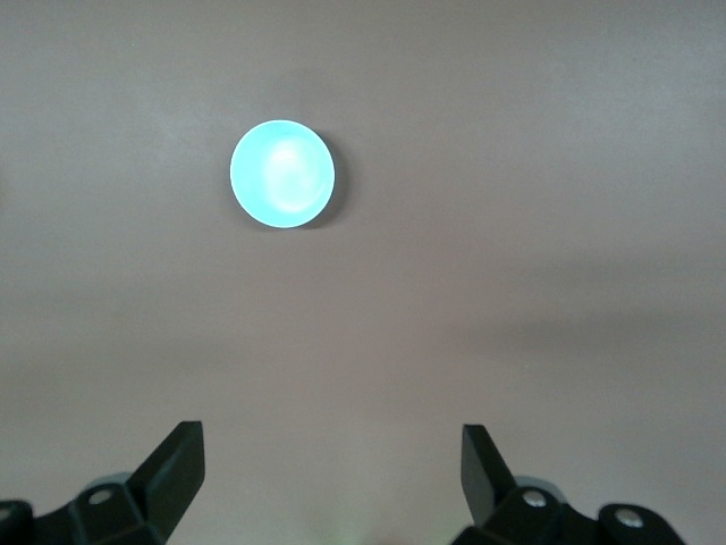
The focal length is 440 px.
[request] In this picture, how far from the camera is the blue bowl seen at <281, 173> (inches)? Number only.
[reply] 21
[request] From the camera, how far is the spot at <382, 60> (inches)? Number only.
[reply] 20
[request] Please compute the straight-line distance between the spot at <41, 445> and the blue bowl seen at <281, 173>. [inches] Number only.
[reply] 21
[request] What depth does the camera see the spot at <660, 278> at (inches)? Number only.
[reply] 21
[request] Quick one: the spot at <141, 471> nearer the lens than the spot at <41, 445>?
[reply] yes
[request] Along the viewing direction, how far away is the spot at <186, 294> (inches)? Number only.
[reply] 23
